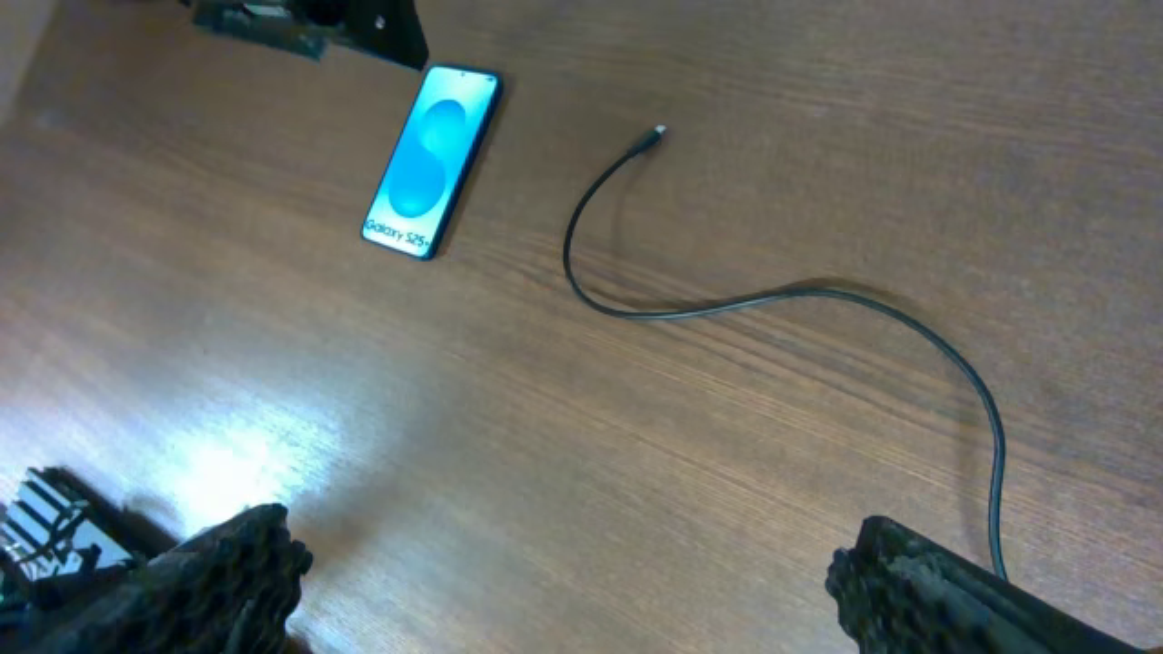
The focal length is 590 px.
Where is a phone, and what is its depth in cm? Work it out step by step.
Position in the image: (413, 202)
Edges: (395, 249), (468, 69)
Apparent size = sqrt((468 - 395)^2 + (249 - 69)^2) = 194 px
Actual size: about 16.0 cm
Distance from the camera = focal length * actual size / apparent size = 590 * 16.0 / 194 = 48.7 cm
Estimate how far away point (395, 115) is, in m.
0.508
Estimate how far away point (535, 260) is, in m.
0.433
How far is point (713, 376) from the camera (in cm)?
37.2
